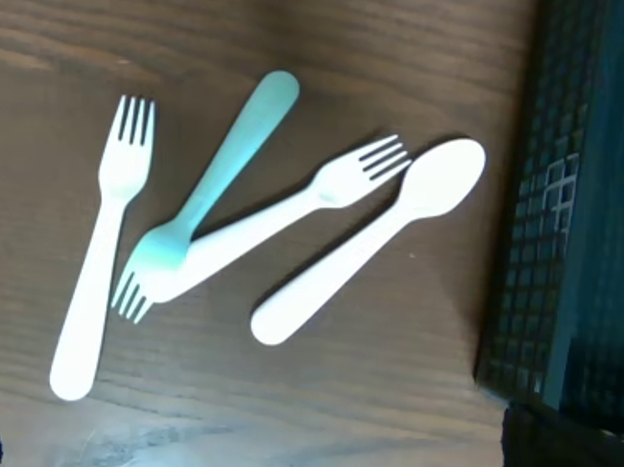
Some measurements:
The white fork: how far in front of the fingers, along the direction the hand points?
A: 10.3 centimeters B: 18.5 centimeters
B
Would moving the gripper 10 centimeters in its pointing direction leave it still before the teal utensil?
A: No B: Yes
B
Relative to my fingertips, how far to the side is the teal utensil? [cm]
left 0.3 centimeters
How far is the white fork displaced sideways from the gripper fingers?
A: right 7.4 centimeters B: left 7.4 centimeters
B
